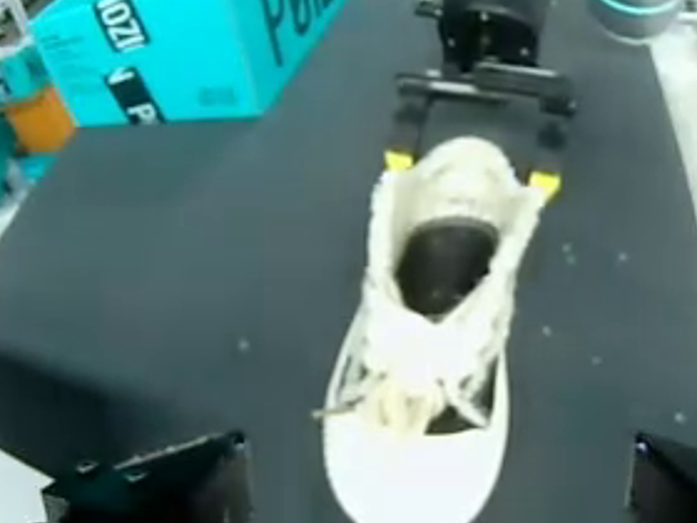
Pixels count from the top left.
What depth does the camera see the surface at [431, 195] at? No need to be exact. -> 12 in
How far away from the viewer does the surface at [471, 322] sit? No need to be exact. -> 9 in
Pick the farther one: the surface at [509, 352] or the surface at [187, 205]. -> the surface at [187, 205]
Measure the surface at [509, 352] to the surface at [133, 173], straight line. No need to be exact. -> 16 in
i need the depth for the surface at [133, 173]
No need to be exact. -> 20 in
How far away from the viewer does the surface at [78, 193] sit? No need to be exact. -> 20 in
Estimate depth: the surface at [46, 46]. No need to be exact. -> 20 in
